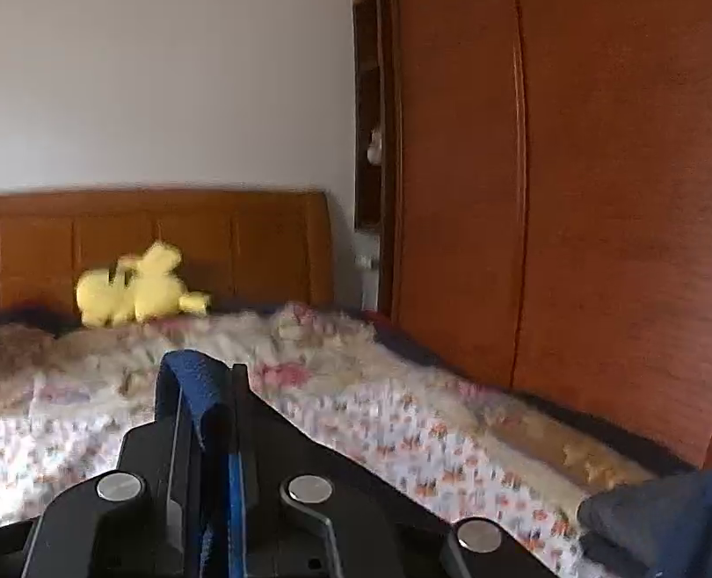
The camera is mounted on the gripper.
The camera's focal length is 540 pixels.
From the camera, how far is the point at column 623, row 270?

approx. 1.11 m

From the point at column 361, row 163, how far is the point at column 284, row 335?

approx. 0.92 m

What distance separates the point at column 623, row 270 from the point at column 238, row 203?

approx. 1.53 m

